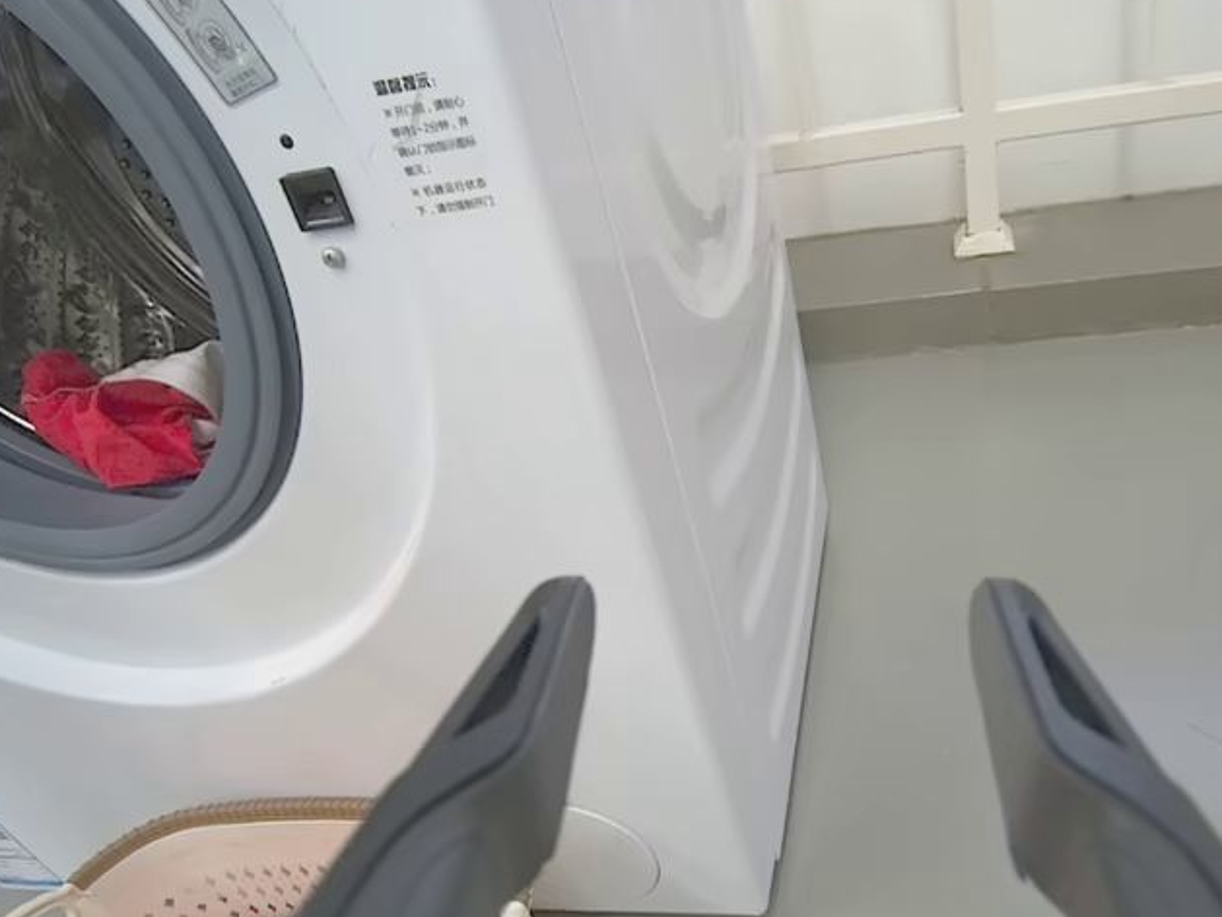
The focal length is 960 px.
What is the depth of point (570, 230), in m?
0.35
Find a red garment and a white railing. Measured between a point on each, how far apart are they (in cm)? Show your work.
Red garment: pixel (125, 426), depth ≈ 53.2 cm
White railing: pixel (1102, 105), depth ≈ 115.6 cm
Gap in the image plane ≈ 90.6 cm
Depth gap = 115.6 − 53.2 = 62.4 cm
Distance = √(gap in the image plane² + depth gap²) = √(90.6² + 62.4²) = 110.0 cm
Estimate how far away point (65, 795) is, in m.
0.61
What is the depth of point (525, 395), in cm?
37.5
